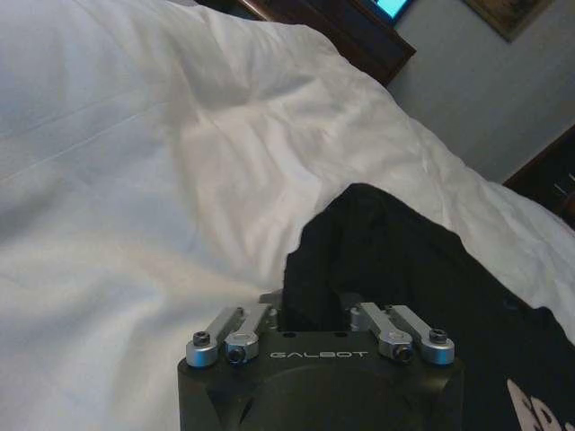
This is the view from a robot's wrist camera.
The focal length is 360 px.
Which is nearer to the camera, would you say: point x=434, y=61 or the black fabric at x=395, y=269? Checking point x=434, y=61 against the black fabric at x=395, y=269, the one with less depth is the black fabric at x=395, y=269.
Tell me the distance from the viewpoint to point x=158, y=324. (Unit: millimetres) Seen from the camera, point x=158, y=324 lies at a depth of 153mm.
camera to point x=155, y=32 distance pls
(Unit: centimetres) The camera sees point x=155, y=32 at a depth of 24.6cm.
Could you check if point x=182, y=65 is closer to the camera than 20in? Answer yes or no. Yes
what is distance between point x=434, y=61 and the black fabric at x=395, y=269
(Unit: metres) The segment joining point x=434, y=61 and the black fabric at x=395, y=269 has a length of 3.284m.
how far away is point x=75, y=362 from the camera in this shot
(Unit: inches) Along the camera's viewing axis, point x=75, y=362 is 5.0in out.
